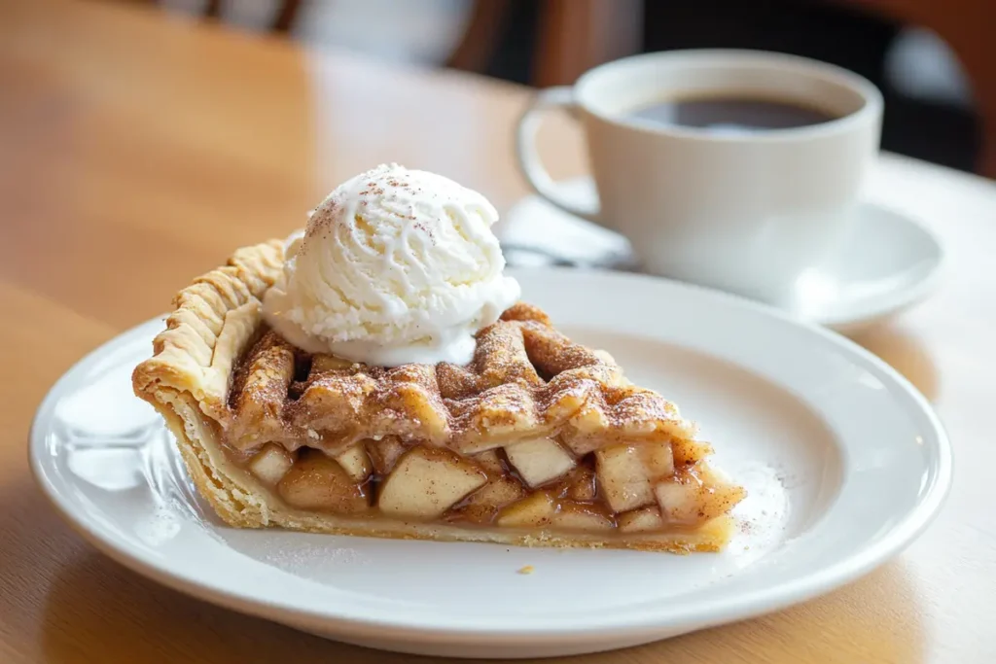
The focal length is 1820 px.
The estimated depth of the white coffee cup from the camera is 50.8 cm.
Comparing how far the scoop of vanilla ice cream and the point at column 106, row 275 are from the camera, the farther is the point at column 106, row 275.
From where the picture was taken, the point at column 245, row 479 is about 41.3 cm away.
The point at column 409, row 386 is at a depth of 41.1 cm.
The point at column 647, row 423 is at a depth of 40.7 cm.
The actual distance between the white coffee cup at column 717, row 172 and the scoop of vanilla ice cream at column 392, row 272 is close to 12.3 cm.
